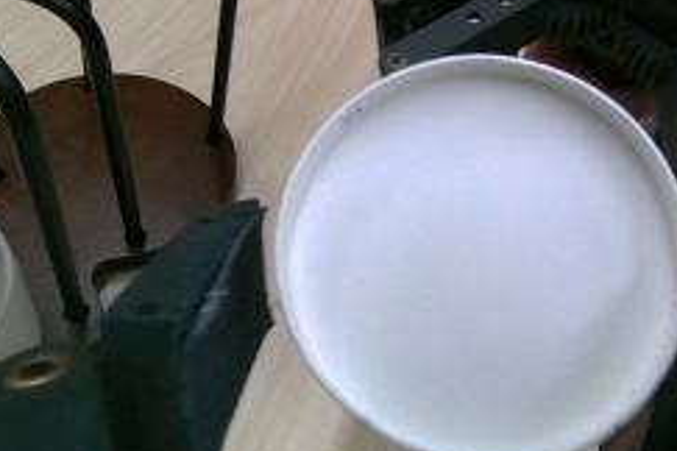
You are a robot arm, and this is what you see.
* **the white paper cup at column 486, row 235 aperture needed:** 5.3 centimetres
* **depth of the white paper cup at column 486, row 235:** 8.0 centimetres
